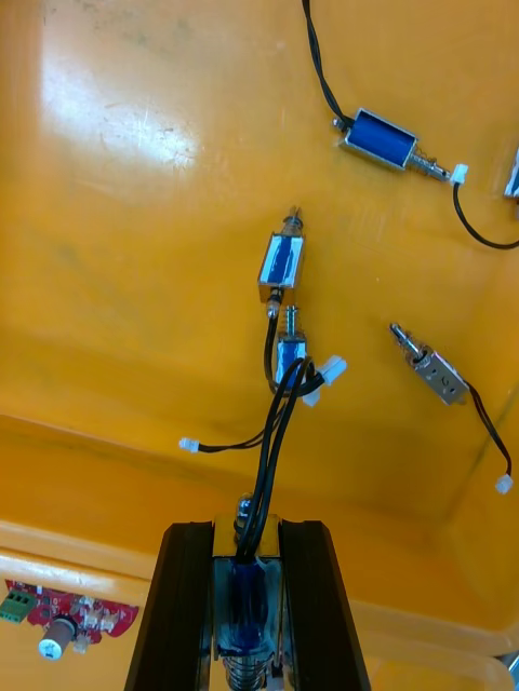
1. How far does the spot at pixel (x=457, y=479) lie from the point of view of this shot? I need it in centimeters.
Roughly 25.1cm.
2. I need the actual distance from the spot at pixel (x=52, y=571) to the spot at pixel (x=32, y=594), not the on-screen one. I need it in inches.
Roughly 4.4in.
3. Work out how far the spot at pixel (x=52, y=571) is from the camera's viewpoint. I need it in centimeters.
The depth is 18.8cm.
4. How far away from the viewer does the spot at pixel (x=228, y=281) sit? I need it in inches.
Around 8.4in.
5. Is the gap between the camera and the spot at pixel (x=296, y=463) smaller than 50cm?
yes
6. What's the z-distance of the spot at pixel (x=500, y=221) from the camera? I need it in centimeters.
I'd say 20.5cm.
